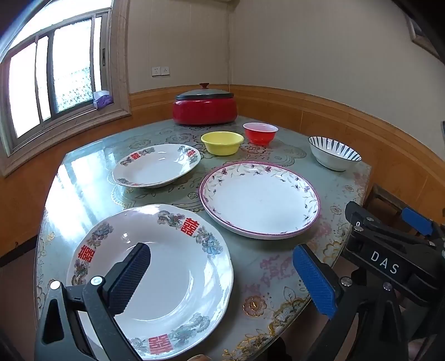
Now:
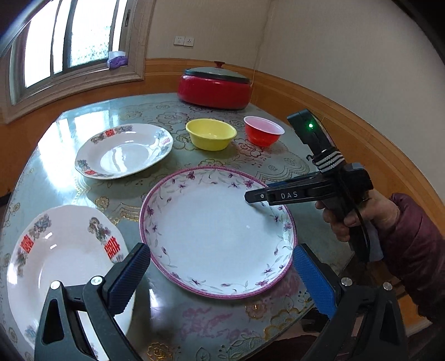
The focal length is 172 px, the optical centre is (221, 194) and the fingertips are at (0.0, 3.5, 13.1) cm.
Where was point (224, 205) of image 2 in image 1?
[255, 186]
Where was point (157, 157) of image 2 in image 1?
[191, 165]
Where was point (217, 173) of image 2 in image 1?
[242, 167]
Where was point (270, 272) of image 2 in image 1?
[308, 218]
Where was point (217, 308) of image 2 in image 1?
[283, 254]
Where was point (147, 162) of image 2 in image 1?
[183, 170]
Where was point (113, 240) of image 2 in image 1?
[189, 220]
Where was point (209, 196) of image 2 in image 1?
[242, 183]
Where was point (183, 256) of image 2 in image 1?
[243, 223]
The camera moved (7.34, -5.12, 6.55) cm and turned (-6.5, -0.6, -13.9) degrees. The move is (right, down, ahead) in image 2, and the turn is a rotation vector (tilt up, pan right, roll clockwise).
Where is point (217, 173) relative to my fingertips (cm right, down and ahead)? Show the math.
In image 1: (242, 167)
Lens distortion: small
Without the rotation = (242, 167) rotated by (6.5, 0.6, 13.9) degrees = (253, 153)
Disparity in x = 253 - 217 = 36 px
Pixels from centre = 253 - 221 = 32 px
Depth = (focal length * move right - pixels from centre * move ahead) / disparity = (172 * 7.34 - 32 * 6.55) / 36 = (1262.48 - 209.6) / 36 = 1052.88 / 36 = 29.2 cm
Right of the camera = (x - centre x) * depth / focal length = (217 - 221) * 29.2 / 172 = -0.7 cm
Down from the camera = (y - centre y) * depth / focal length = (173 - 194) * 29.2 / 172 = -3.6 cm
From the fingertips = (right, down, depth) - fingertips = (-0.7, -3.6, 29.2) - (0.0, 3.5, 13.1) = (-0.7, -7.1, 16.1) cm
Is that point where the fingertips would close? no
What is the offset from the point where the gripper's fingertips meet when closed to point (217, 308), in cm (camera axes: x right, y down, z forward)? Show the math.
In image 1: (283, 254)
Lens distortion: too large to triangulate
Estimated depth: about 16.0 cm
Right of the camera: about -0.4 cm
Down from the camera: about 12.8 cm
From the fingertips = (right, down, depth) - fingertips = (-0.4, 12.8, 16.0) - (0.0, 3.5, 13.1) = (-0.4, 9.3, 2.9) cm
Is that point where the fingertips would close? no
